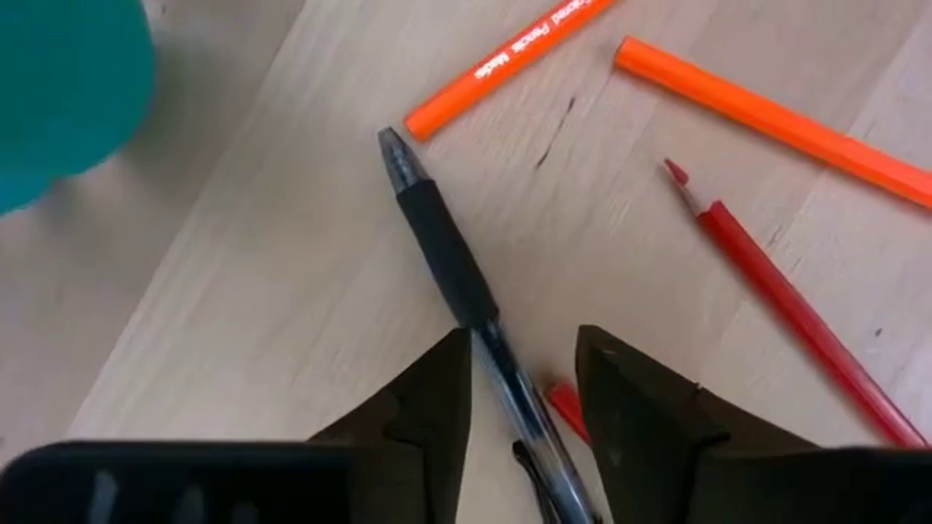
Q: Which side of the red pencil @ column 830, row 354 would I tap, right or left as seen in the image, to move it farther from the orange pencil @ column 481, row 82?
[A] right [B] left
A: B
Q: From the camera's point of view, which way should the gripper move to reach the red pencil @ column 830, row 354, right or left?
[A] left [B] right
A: B
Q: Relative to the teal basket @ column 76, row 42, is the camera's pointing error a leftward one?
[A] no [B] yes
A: A
